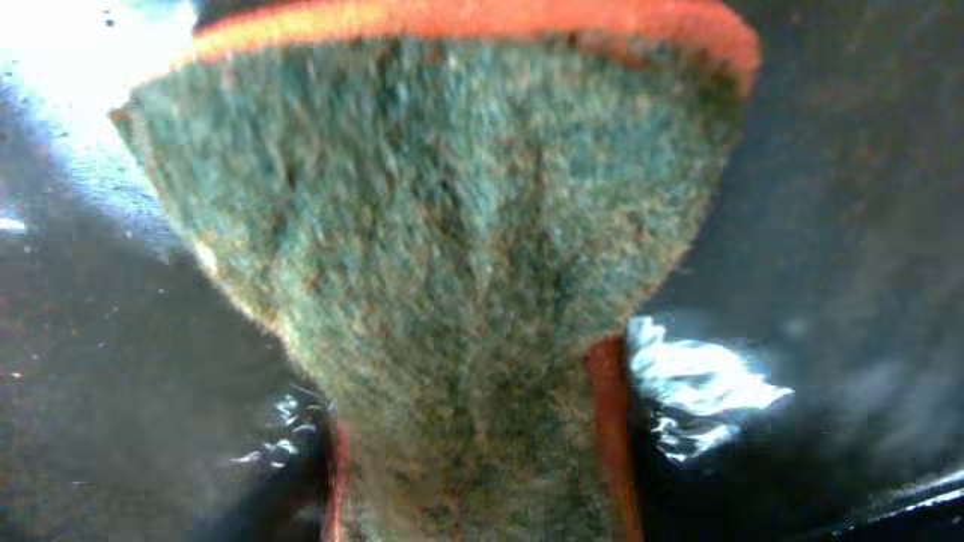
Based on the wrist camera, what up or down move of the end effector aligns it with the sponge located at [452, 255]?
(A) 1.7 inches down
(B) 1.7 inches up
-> (B) 1.7 inches up
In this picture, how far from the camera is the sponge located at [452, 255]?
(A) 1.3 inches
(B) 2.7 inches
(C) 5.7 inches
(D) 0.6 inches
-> (B) 2.7 inches
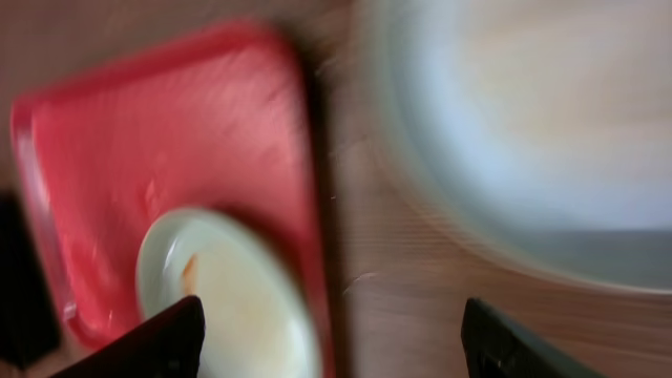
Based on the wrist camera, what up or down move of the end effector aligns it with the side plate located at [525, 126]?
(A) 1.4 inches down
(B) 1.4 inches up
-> (B) 1.4 inches up
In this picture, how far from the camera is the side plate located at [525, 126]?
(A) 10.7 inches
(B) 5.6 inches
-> (B) 5.6 inches
